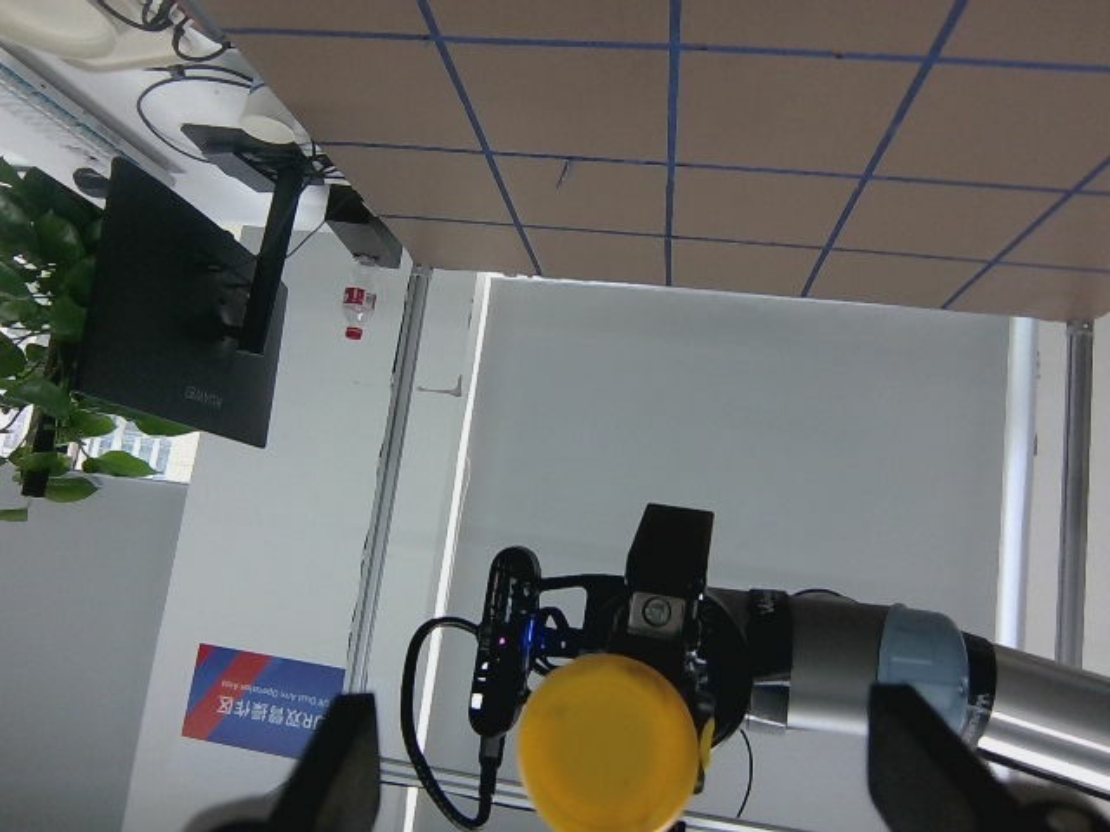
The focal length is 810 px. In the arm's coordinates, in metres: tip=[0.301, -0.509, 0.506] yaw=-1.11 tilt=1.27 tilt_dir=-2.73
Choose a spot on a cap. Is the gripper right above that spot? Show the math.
Cap: at (609, 735)
Going straight down, the gripper lands: above the picture
Error right in the picture ≈ 0.008 m
Error up in the picture ≈ -0.114 m
Picture right, in the arm's axes = (cos(yaw), sin(yaw)) = (cos(-1.11), sin(-1.11)) = (0.445, -0.896)
Picture up, in the arm's axes = (-sin(yaw), cos(yaw)) = (0.896, 0.445)
Move = error right · picture right + error up · picture up = 0.008 · (0.445, -0.896) + (-0.114) · (0.896, 0.445) = (-0.099, -0.058) m
New position = tip + move = (0.301, -0.509) + (-0.099, -0.058) = (0.202, -0.567) m
Distance to move = √((-0.099)² + (-0.058)²) = 0.115 m
Lined up (within 0.02 m)? 0.115 ≥ 0.02, so no
